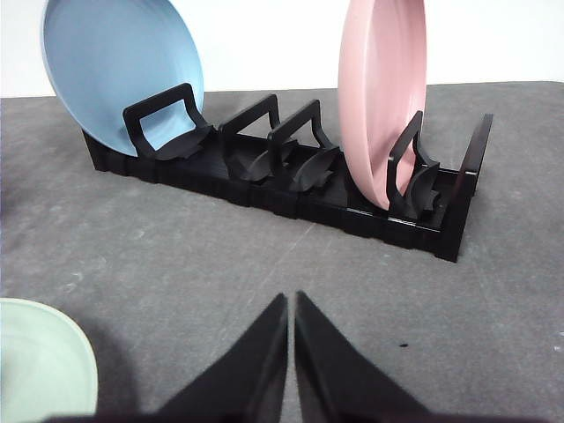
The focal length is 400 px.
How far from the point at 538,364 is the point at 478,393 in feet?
0.15

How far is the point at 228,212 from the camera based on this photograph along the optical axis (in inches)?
15.04

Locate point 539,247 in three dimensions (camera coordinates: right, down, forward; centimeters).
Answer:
(20.0, 2.9, 32.1)

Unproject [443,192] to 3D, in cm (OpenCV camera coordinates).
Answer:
(14.8, -1.7, 38.4)

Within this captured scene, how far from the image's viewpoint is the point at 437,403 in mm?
217

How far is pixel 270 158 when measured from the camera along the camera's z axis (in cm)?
35.5

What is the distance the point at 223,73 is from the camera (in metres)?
0.69

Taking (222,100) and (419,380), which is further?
(222,100)

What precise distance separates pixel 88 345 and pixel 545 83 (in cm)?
76.3

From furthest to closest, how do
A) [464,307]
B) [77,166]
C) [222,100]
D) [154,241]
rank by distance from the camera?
[222,100], [77,166], [154,241], [464,307]

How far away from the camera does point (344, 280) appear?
0.30 m

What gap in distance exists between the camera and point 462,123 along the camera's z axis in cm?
53.8

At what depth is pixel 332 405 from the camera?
0.07 meters

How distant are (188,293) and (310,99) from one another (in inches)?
17.57

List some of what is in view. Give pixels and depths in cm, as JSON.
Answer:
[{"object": "pink plate", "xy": [382, 97], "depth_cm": 37.1}, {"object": "black rack", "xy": [291, 189], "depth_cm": 36.7}, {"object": "blue plate", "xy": [115, 70], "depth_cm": 44.1}]

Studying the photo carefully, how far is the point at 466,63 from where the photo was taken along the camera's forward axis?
657 millimetres

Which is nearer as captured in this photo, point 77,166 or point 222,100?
point 77,166

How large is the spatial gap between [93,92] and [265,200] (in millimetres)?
215
